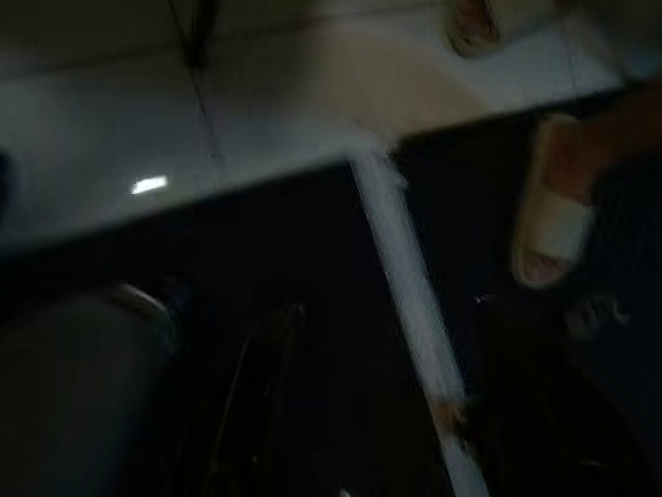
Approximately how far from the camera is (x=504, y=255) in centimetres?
72.4

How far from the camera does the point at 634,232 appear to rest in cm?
78.9

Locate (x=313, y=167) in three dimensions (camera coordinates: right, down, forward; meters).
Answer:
(-0.023, -0.107, 0.659)

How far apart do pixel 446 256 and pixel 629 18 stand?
55.1 cm

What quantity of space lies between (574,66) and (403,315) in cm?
51.1

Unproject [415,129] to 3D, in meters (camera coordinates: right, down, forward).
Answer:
(0.121, -0.171, 0.702)

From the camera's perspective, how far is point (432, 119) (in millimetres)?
710

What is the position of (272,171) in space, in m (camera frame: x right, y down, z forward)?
(-0.076, -0.100, 0.645)

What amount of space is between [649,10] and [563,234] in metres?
0.48

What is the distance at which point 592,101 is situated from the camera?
0.80 metres

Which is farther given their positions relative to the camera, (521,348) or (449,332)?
(449,332)

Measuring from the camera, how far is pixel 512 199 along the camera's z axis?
73.3 cm

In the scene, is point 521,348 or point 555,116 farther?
point 555,116

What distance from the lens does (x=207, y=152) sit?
62.8cm

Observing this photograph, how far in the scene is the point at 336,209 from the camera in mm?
662

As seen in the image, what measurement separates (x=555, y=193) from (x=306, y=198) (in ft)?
1.16

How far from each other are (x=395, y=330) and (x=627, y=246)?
1.387 feet

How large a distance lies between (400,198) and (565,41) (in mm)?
411

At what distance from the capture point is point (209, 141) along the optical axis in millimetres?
629

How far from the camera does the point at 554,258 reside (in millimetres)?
699

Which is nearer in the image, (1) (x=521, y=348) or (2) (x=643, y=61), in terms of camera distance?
(1) (x=521, y=348)
